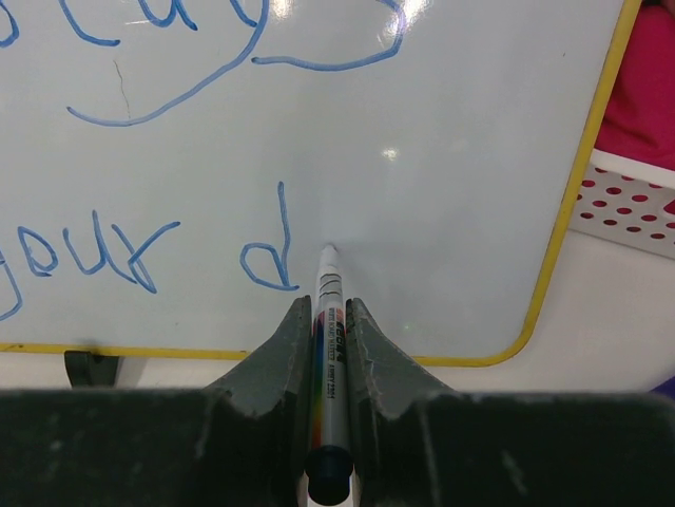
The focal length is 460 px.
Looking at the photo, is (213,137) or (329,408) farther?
(213,137)

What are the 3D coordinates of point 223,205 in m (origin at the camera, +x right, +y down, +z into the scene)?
(-0.053, -0.022, 0.212)

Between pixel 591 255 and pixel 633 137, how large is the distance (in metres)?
0.077

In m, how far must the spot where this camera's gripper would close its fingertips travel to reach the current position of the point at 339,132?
0.083

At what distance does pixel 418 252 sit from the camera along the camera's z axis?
224 mm

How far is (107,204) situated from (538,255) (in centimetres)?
21.0

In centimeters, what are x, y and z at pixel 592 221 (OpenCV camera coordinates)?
(16.5, -2.1, 29.4)

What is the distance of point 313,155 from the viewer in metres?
0.200

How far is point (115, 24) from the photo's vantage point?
17.5cm

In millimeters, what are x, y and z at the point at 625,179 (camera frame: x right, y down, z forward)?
(158, -41, 249)

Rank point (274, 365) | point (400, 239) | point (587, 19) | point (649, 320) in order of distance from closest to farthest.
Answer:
1. point (274, 365)
2. point (587, 19)
3. point (400, 239)
4. point (649, 320)

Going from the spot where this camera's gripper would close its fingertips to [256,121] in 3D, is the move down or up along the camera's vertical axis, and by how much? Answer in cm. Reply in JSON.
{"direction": "up", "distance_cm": 7.3}

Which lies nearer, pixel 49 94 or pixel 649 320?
pixel 49 94

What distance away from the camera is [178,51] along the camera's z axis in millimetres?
180

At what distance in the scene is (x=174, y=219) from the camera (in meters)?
0.215

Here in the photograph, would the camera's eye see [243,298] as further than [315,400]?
Yes

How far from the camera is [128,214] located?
0.703 ft

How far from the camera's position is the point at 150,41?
178 mm

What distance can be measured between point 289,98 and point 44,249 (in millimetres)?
144

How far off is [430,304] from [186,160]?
5.49 inches

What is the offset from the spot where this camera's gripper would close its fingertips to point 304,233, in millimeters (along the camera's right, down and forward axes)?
(-14, -27, 69)

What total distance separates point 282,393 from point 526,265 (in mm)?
188

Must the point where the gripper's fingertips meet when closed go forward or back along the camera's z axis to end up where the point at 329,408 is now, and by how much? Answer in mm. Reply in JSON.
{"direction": "back", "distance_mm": 55}

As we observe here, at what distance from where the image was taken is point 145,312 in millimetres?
240

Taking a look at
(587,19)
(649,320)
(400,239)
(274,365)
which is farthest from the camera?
(649,320)

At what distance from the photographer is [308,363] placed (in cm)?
9.9

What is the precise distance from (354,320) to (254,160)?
0.108 m
